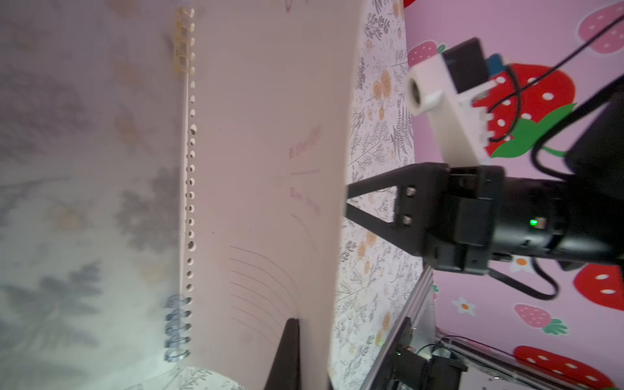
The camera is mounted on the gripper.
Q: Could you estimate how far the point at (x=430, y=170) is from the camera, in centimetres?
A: It's about 15.3 cm away.
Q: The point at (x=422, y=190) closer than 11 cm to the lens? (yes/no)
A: no
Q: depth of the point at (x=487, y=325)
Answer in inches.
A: Its depth is about 24.3 in.
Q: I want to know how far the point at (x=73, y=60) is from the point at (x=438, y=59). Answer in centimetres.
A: Roughly 22.0 cm in a straight line.
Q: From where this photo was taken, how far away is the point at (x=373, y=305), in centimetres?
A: Its depth is about 40.6 cm.
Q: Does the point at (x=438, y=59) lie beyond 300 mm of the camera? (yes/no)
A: no
